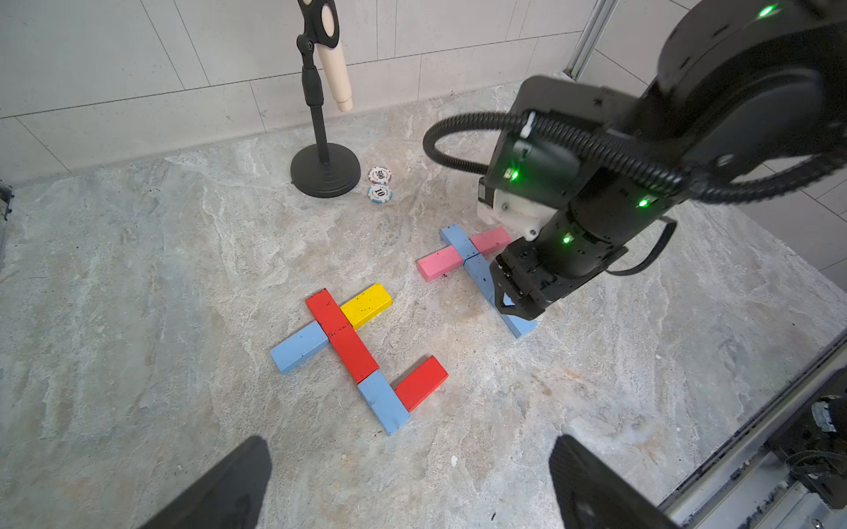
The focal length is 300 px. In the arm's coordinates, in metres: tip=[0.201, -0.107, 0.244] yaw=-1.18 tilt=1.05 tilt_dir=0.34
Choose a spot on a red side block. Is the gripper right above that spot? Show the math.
Red side block: at (422, 382)
Going straight down, the gripper lands at: (388, 470)
Offset right in the picture ≈ 0.034 m
Offset up in the picture ≈ 0.079 m
Picture right, in the arm's axes = (cos(yaw), sin(yaw)) = (cos(-1.18), sin(-1.18)) = (0.381, -0.925)
Picture up, in the arm's axes = (-sin(yaw), cos(yaw)) = (0.925, 0.381)
Move = offset right × picture right + offset up × picture up = 0.034 × (0.381, -0.925) + 0.079 × (0.925, 0.381) = (0.086, -0.001) m
Target = tip + move = (0.201, -0.107) + (0.086, -0.001) = (0.287, -0.108) m
Distance to move = √(0.086² + (-0.001)²) = 0.086 m
Lined up (within 0.02 m)? 0.086 ≥ 0.02, so no
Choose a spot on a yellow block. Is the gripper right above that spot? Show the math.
Yellow block: at (367, 305)
Going straight down, the gripper lands at: (388, 470)
Offset right in the picture ≈ -0.035 m
Offset up in the picture ≈ 0.167 m
Picture right, in the arm's axes = (cos(yaw), sin(yaw)) = (cos(-1.18), sin(-1.18)) = (0.381, -0.925)
Picture up, in the arm's axes = (-sin(yaw), cos(yaw)) = (0.925, 0.381)
Move = offset right × picture right + offset up × picture up = -0.035 × (0.381, -0.925) + 0.167 × (0.925, 0.381) = (0.141, 0.096) m
Target = tip + move = (0.201, -0.107) + (0.141, 0.096) = (0.342, -0.011) m
Distance to move = √(0.141² + 0.096²) = 0.171 m
Lined up (within 0.02 m)? 0.171 ≥ 0.02, so no
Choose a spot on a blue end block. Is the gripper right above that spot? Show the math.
Blue end block: at (382, 400)
Going straight down, the gripper lands at: (388, 470)
Offset right in the picture ≈ -0.009 m
Offset up in the picture ≈ 0.061 m
Picture right, in the arm's axes = (cos(yaw), sin(yaw)) = (cos(-1.18), sin(-1.18)) = (0.381, -0.925)
Picture up, in the arm's axes = (-sin(yaw), cos(yaw)) = (0.925, 0.381)
Move = offset right × picture right + offset up × picture up = -0.009 × (0.381, -0.925) + 0.061 × (0.925, 0.381) = (0.053, 0.032) m
Target = tip + move = (0.201, -0.107) + (0.053, 0.032) = (0.254, -0.075) m
Distance to move = √(0.053² + 0.032²) = 0.062 m
Lined up (within 0.02 m)? 0.062 ≥ 0.02, so no
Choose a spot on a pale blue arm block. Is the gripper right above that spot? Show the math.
Pale blue arm block: at (301, 349)
Going straight down, the gripper lands at: (388, 470)
Offset right in the picture ≈ -0.104 m
Offset up in the picture ≈ 0.110 m
Picture right, in the arm's axes = (cos(yaw), sin(yaw)) = (cos(-1.18), sin(-1.18)) = (0.381, -0.925)
Picture up, in the arm's axes = (-sin(yaw), cos(yaw)) = (0.925, 0.381)
Move = offset right × picture right + offset up × picture up = -0.104 × (0.381, -0.925) + 0.110 × (0.925, 0.381) = (0.062, 0.138) m
Target = tip + move = (0.201, -0.107) + (0.062, 0.138) = (0.263, 0.031) m
Distance to move = √(0.062² + 0.138²) = 0.151 m
Lined up (within 0.02 m)? 0.151 ≥ 0.02, so no
